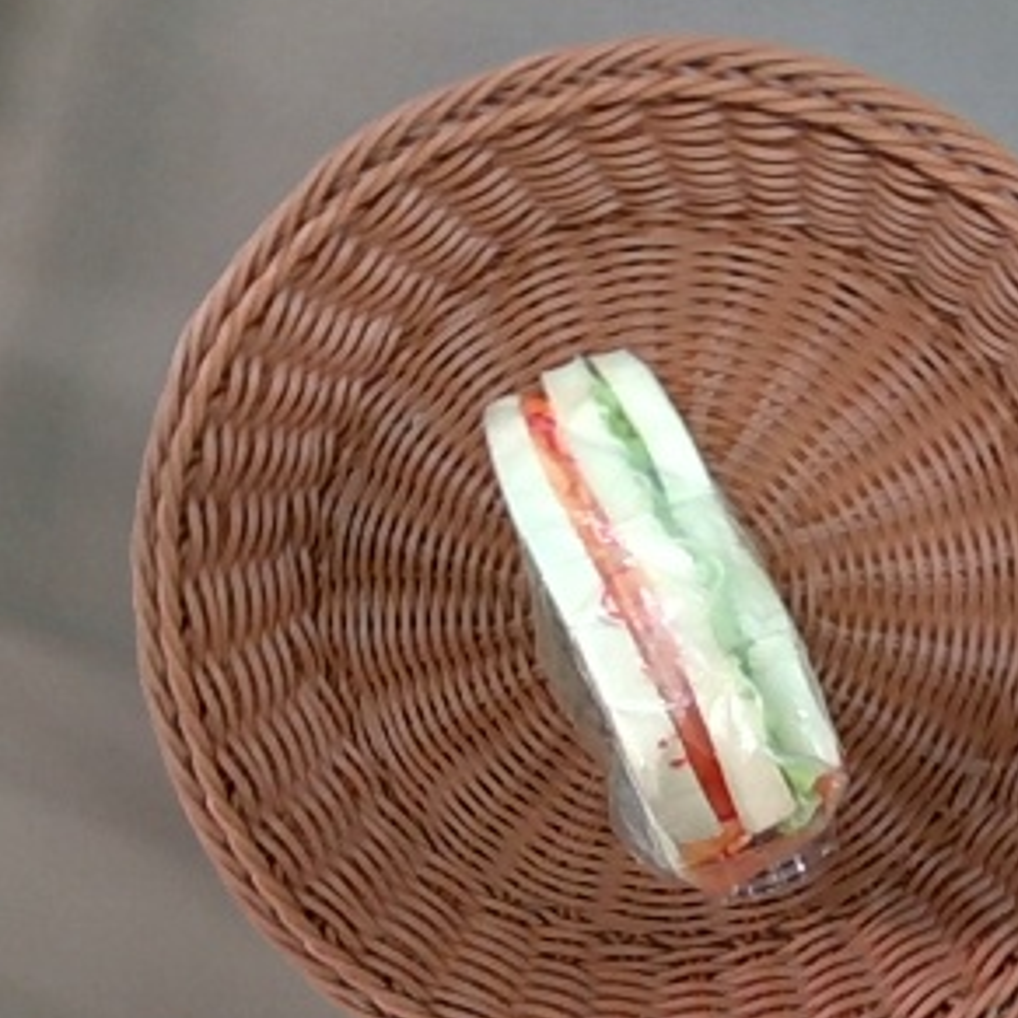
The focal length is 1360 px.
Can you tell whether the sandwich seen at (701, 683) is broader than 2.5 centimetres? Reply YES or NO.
YES
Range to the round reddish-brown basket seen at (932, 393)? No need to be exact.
39 centimetres
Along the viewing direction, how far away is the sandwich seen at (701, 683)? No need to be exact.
31 centimetres
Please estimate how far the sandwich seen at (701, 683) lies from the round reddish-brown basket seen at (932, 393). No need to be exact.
13 centimetres
